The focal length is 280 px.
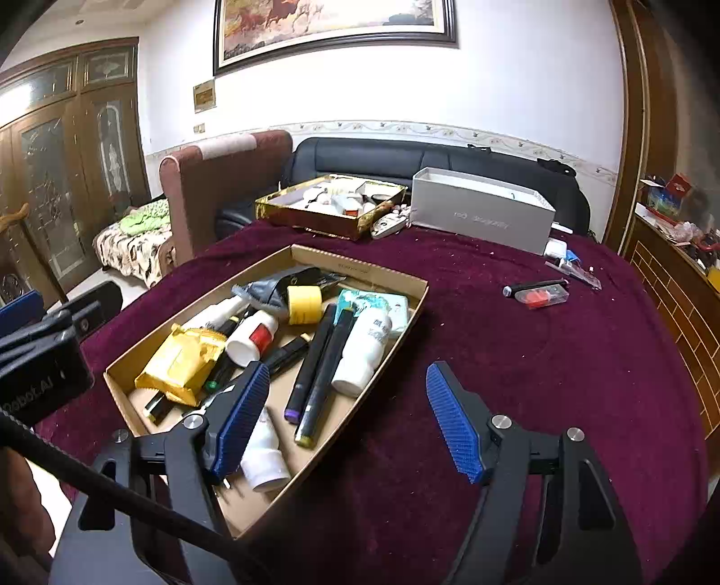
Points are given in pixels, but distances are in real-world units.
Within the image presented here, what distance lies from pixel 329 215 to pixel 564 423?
443 mm

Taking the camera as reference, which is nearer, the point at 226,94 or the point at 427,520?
the point at 427,520

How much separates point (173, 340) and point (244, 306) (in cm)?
9.8

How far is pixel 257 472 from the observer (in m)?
0.14

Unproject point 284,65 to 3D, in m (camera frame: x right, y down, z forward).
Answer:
(-0.440, -1.634, 1.419)

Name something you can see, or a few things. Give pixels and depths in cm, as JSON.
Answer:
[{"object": "cardboard tray", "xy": [361, 265], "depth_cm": 33.1}]

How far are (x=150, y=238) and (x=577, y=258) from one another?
2.07 meters

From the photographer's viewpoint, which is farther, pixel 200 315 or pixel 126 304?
pixel 126 304

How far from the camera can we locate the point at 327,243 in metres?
0.46

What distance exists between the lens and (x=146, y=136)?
214.0cm

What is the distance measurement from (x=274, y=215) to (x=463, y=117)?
145.1cm

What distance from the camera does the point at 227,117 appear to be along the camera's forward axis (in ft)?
5.86

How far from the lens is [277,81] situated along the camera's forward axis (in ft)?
4.96

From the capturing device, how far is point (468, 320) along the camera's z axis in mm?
303

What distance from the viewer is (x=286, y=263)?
37.7cm

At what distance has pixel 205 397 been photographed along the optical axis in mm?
201

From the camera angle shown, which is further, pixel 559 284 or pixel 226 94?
pixel 226 94

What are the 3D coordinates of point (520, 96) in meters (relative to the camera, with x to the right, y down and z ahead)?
(1.018, -1.171, 1.061)
